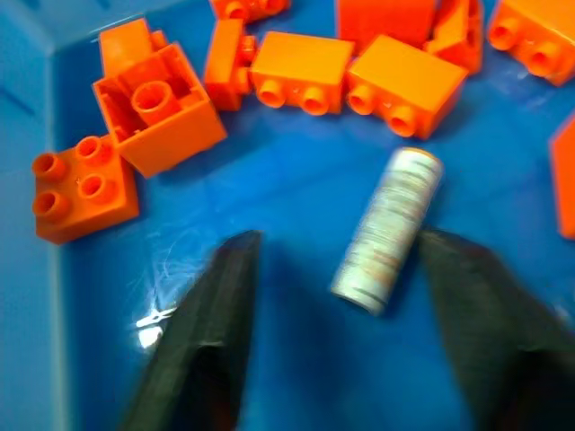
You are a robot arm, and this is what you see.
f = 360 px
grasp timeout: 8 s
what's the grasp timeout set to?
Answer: The grasp timeout is 8 s.
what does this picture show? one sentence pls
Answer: A wrist-camera view of a gripper over a blue tray with orange toy bricks and a pale, battery-like cylinder.
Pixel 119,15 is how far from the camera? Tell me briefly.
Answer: 15.8 cm, roughly.
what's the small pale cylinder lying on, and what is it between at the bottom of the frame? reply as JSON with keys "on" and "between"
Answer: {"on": "blue surface", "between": "two dark gripper fingers"}
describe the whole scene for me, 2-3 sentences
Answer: A blue tray or bin holds a number of orange toy building bricks, mostly along the top and left of the view. A whitish cylinder with faint markings lies by itself near the middle. Two blurry dark gripper fingers reach in from the bottom.
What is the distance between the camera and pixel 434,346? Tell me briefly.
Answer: Pixel 434,346 sits about 9.2 cm away.
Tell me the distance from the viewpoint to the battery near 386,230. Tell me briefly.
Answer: Roughly 9.6 cm from the viewpoint.
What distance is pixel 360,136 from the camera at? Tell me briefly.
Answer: It's roughly 12.1 cm from the lens.
